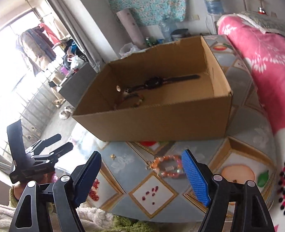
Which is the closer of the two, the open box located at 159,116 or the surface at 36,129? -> open box located at 159,116
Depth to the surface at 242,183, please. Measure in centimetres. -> 13.1
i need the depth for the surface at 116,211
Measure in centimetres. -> 19.5
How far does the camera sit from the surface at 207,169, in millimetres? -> 79
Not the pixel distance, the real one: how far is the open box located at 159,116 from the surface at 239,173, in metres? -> 0.164
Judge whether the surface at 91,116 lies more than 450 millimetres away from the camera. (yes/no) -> No
